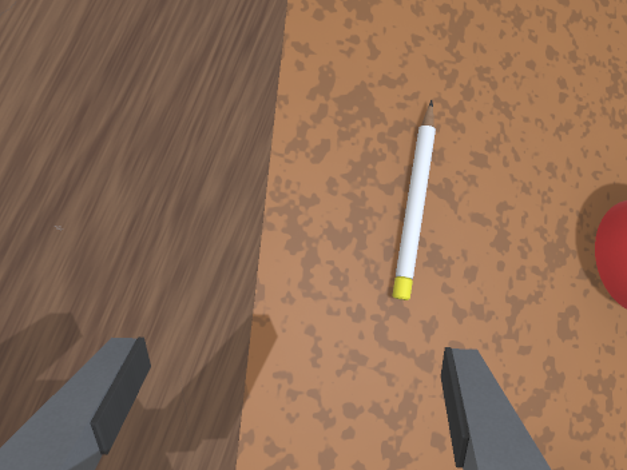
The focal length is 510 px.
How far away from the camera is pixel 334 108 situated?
0.265m

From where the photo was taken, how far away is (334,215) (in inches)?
10.14

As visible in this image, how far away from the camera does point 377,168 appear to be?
26.7 centimetres

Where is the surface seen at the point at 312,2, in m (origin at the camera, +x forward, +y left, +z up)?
(0.269, 0.000, 0.124)

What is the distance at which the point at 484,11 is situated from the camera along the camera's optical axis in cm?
29.8

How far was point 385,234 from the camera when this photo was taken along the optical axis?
263 millimetres

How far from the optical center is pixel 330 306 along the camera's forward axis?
251 millimetres

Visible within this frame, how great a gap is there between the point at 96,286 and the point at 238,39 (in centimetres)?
13.5

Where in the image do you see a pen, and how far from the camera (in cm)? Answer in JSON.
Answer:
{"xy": [415, 207], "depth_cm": 26.0}

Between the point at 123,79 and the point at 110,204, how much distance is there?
59 millimetres

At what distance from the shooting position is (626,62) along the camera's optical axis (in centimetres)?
32.4

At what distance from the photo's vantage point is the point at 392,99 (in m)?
0.274

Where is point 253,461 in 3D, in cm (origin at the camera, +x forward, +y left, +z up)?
(23.3, 2.6, -10.1)

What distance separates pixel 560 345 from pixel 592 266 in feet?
0.174
